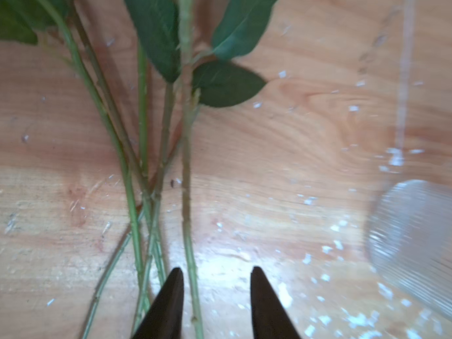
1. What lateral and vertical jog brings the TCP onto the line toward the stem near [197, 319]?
left: 0.012 metres / down: 0.089 metres
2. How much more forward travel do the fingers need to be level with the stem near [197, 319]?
0.033 metres
